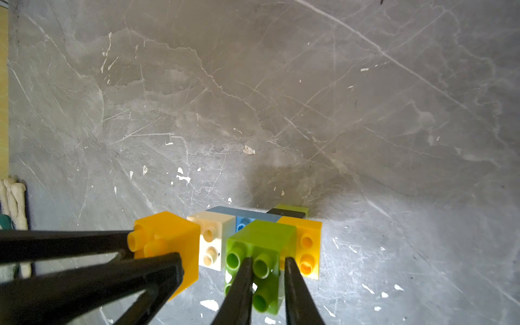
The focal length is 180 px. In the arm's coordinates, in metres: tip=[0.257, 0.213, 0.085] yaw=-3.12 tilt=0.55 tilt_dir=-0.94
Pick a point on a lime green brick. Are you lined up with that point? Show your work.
Lime green brick: at (264, 241)
Spot straight below the gripper: (268, 266)
Error right in the picture ≈ -0.001 m
Error up in the picture ≈ 0.013 m
Picture right, in the arm's axes = (cos(yaw), sin(yaw)) = (cos(-3.12), sin(-3.12)) = (-1.000, -0.022)
Picture up, in the arm's axes = (-sin(yaw), cos(yaw)) = (0.022, -1.000)
Move = error right × picture right + error up × picture up = -0.001 × (-1.000, -0.022) + 0.013 × (0.022, -1.000) = (0.001, -0.013) m
New position = tip + move = (0.257, 0.213) + (0.001, -0.013) = (0.258, 0.200) m
Length of the move = √(0.001² + (-0.013)²) = 0.013 m
Lined up (within 0.02 m)? 0.013 < 0.02, so yes
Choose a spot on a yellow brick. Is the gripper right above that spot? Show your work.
Yellow brick: at (163, 234)
Spot straight below the gripper: (268, 266)
Error right in the picture ≈ -0.052 m
Error up in the picture ≈ 0.015 m
Picture right, in the arm's axes = (cos(yaw), sin(yaw)) = (cos(-3.12), sin(-3.12)) = (-1.000, -0.022)
Picture up, in the arm's axes = (-sin(yaw), cos(yaw)) = (0.022, -1.000)
Move = error right × picture right + error up × picture up = -0.052 × (-1.000, -0.022) + 0.015 × (0.022, -1.000) = (0.052, -0.014) m
New position = tip + move = (0.257, 0.213) + (0.052, -0.014) = (0.309, 0.199) m
Length of the move = √(0.052² + (-0.014)²) = 0.054 m
Lined up (within 0.02 m)? 0.054 ≥ 0.02, so no
